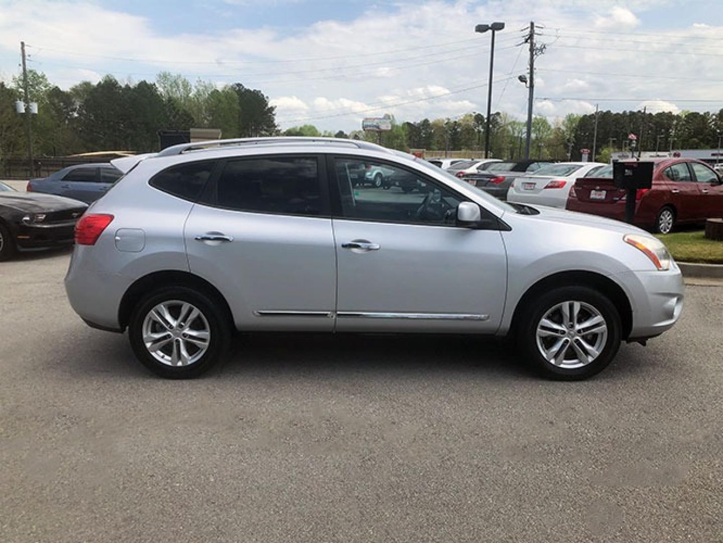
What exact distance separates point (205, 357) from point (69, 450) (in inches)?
46.9

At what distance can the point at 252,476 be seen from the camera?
3109 mm

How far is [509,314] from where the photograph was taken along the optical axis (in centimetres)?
430

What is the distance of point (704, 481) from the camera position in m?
3.06

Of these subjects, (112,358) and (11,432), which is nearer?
(11,432)

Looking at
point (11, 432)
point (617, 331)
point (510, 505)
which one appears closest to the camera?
point (510, 505)

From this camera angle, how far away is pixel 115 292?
4285mm

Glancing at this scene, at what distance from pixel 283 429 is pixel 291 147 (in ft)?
7.03

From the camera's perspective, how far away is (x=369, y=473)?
3148 millimetres

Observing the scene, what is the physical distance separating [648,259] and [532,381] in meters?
1.26

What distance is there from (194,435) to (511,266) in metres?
2.46

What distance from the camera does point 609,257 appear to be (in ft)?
13.9

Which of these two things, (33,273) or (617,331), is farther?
(33,273)

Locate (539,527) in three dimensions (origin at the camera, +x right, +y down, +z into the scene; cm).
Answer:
(83, 119, 269)

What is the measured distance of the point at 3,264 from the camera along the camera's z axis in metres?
9.27

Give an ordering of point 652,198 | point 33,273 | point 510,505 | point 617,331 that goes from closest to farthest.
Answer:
point 510,505, point 617,331, point 33,273, point 652,198

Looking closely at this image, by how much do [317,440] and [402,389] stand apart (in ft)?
3.10

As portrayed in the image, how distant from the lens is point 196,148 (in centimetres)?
485

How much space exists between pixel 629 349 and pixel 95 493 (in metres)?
4.40

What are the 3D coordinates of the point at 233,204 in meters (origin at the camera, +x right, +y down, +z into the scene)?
(-0.97, -0.50, 4.34)

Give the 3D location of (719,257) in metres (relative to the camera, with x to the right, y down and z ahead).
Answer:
(5.18, -0.21, 8.33)

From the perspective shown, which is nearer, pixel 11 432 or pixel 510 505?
pixel 510 505

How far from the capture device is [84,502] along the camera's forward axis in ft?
9.45
